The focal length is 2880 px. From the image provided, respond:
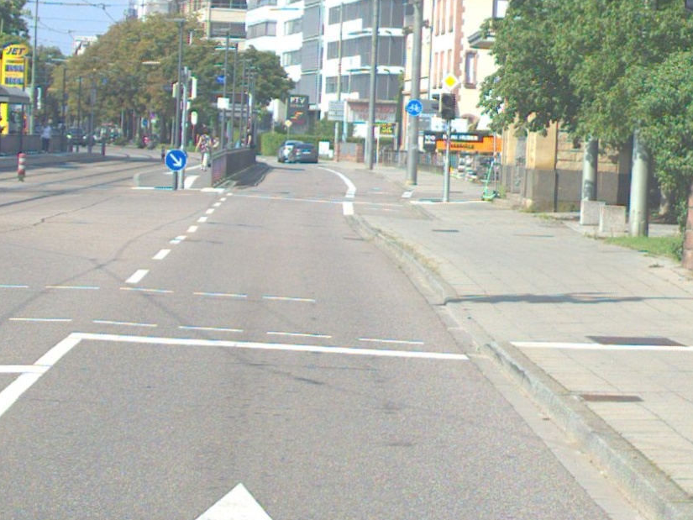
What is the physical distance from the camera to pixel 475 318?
82.2 ft

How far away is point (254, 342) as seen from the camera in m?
20.7

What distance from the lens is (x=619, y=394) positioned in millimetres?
16379

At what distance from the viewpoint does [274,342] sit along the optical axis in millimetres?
20849

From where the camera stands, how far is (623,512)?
465 inches

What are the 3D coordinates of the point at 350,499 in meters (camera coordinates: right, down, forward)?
(0.02, 1.00, 12.12)

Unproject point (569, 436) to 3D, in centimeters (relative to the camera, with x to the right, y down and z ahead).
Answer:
(117, 91, 1501)

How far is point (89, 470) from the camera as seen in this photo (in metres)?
13.0

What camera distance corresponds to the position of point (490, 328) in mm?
23919

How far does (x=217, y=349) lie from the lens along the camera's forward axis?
65.0 feet

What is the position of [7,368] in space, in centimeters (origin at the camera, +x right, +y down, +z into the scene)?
(-207, 66, 1771)

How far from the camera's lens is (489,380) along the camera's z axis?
60.7 ft
